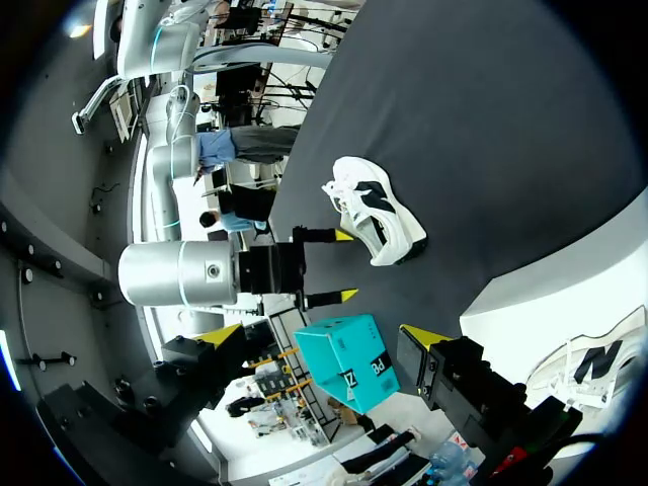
**Question:** the camera and the spot at [318, 236] more than 500 millimetres apart? (yes/no)
**Answer:** No.

**Question:** how far between the spot at [342, 85] and the spot at [318, 172]
**Answer:** Around 300 millimetres.

**Question:** In this image, is the spot at [215, 128] over 2000 millimetres away from the camera? (yes/no)
**Answer:** Yes.

**Question:** Estimate how far from the lens the spot at [323, 80] is.
**Answer:** Around 503 millimetres.

**Question:** What distance is the spot at [342, 85] from the camera at?
**Answer:** Around 448 millimetres.

**Question:** How far away does the spot at [319, 276] sit from the point where this was shot?
**Answer:** Around 875 millimetres.

**Question:** Please report the distance between the lens and the spot at [318, 172].
**Answer:** Around 674 millimetres.

